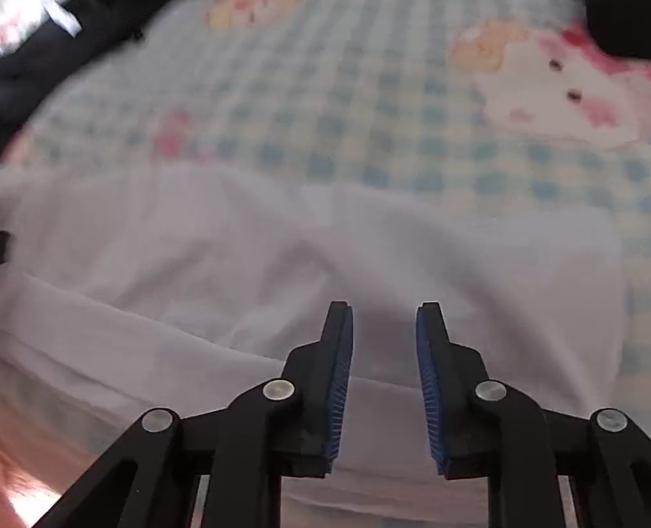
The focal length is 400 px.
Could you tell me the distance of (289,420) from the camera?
7.7cm

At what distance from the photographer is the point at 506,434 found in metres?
0.063

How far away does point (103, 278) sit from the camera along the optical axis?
0.592 feet

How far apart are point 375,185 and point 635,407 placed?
0.167 m

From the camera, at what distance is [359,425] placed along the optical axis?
5.27 inches

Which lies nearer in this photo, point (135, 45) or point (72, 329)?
point (72, 329)

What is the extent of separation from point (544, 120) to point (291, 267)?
17.4 cm

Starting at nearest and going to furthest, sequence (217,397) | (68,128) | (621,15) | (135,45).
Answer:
(217,397)
(621,15)
(68,128)
(135,45)

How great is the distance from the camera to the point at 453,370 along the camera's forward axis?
0.283 feet

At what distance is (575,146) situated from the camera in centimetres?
18.8

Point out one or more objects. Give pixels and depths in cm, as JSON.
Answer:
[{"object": "checked cartoon bedspread", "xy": [396, 61], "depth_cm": 24.9}]

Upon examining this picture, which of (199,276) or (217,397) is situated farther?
(199,276)

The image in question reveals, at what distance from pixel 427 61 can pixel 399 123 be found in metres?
0.069

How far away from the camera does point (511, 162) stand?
19.2 cm

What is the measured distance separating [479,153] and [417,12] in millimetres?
170

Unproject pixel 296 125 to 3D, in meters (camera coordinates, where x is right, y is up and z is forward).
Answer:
(-0.018, 0.082, 0.229)

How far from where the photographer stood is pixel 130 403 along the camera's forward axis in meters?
0.153

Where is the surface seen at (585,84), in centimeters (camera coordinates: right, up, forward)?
(18.1, 12.2, 21.5)
